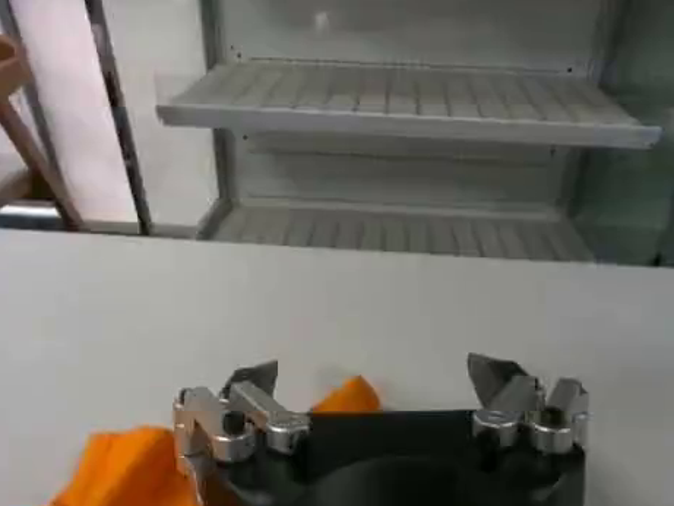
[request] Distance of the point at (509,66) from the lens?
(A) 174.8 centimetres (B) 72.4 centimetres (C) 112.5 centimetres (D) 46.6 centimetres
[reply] C
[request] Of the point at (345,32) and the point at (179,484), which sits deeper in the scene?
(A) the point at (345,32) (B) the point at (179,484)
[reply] A
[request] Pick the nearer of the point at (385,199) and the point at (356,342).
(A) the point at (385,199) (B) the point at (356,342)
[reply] B
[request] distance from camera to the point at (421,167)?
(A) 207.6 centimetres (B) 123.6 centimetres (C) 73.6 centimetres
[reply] B
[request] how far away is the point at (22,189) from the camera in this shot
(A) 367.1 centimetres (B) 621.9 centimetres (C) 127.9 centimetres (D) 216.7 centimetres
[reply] C
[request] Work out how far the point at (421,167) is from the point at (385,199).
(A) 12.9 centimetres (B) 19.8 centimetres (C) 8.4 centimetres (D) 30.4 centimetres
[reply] A
